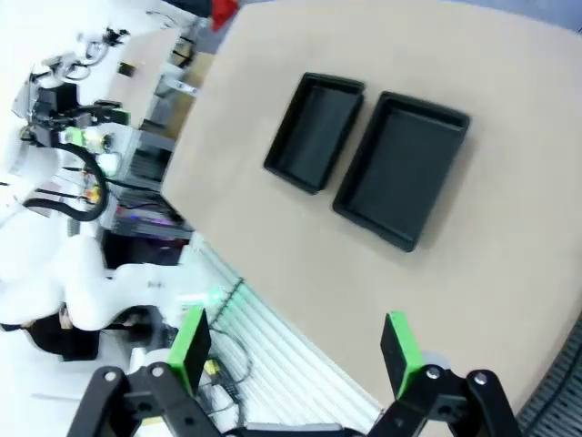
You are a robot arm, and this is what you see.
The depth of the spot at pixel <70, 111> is 42.6cm.
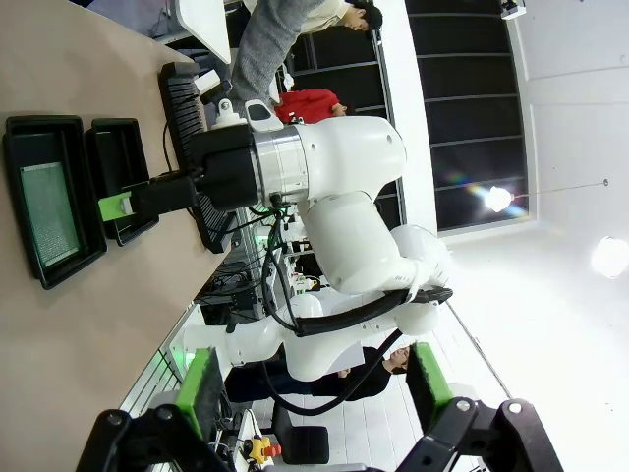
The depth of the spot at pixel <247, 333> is 92.7cm.
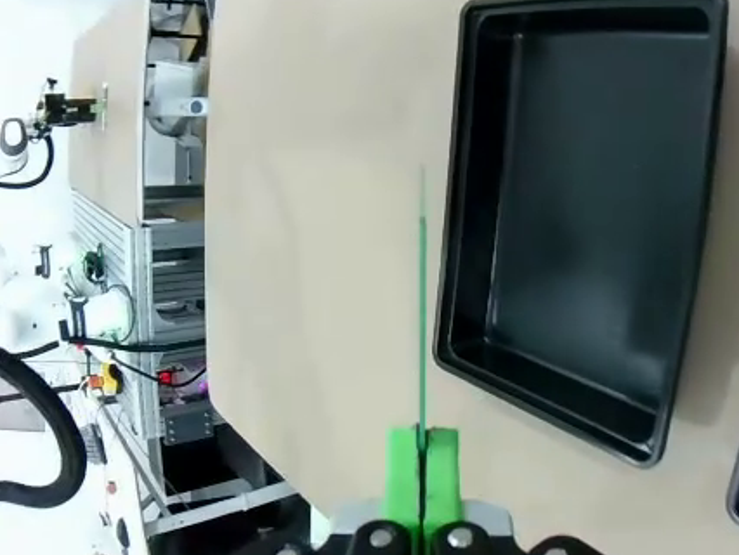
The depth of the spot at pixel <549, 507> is 30.5cm.
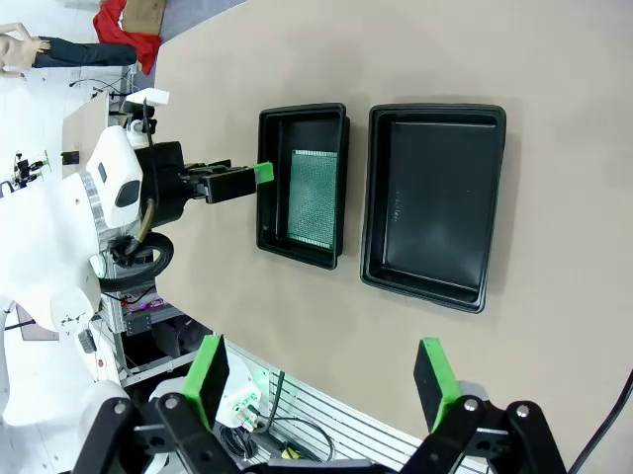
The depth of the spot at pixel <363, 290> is 42.1cm.
